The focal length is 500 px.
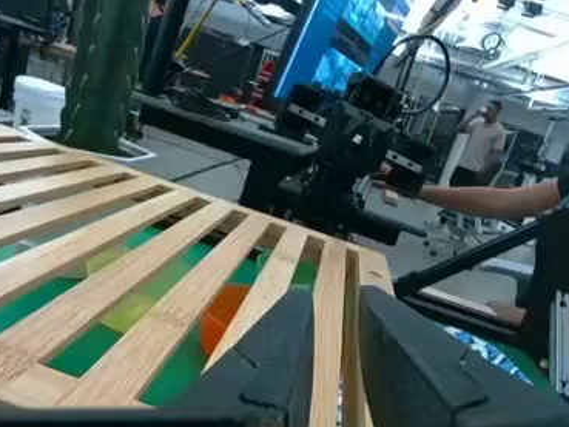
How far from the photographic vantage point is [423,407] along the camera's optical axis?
0.067m

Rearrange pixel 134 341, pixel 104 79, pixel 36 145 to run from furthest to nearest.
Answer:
1. pixel 104 79
2. pixel 36 145
3. pixel 134 341

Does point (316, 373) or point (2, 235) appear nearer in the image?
point (316, 373)

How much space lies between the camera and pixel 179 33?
1.288 meters

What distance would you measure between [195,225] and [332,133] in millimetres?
308

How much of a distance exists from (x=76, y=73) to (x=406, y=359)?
1.796 feet

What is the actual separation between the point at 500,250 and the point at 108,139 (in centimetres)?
62.1

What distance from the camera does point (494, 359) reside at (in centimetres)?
73.6

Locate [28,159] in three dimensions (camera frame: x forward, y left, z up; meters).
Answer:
(0.314, 0.160, 0.034)

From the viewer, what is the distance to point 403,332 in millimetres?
81

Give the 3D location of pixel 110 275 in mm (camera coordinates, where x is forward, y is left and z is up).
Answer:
(189, 66, -23)

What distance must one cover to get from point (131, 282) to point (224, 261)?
0.178 feet

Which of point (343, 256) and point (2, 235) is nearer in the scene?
point (2, 235)

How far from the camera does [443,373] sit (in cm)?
6.6

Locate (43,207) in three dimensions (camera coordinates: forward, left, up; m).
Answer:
(0.241, 0.115, 0.003)

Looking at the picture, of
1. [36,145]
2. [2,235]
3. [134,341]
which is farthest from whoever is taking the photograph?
[36,145]

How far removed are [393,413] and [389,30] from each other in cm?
161.7

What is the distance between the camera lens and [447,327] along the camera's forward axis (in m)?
0.812

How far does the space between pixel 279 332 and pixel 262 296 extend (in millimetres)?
125

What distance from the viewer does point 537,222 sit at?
801 millimetres

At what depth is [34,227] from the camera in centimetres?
21.7

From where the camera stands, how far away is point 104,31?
52.2cm

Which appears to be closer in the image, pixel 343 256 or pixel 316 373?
pixel 316 373
